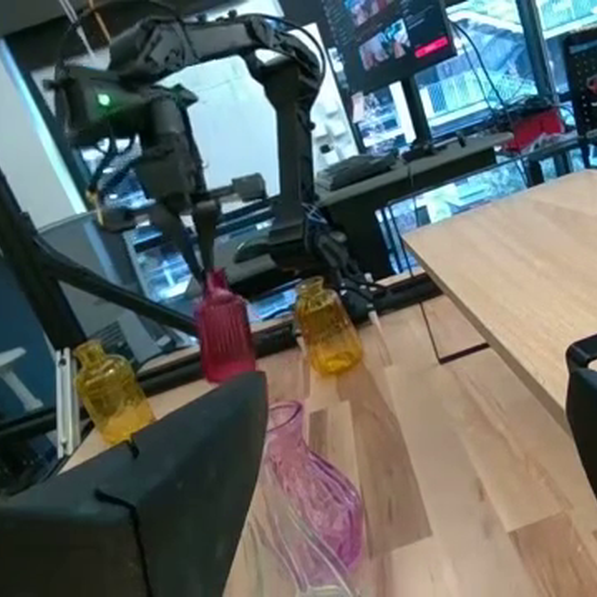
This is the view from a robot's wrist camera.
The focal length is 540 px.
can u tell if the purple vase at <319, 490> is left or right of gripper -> Easy: left.
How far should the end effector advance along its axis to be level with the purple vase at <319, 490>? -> About 0.253 meters, forward only.
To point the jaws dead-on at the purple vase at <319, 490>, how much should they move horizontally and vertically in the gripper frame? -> Move 0.054 meters left and 0.238 meters down.
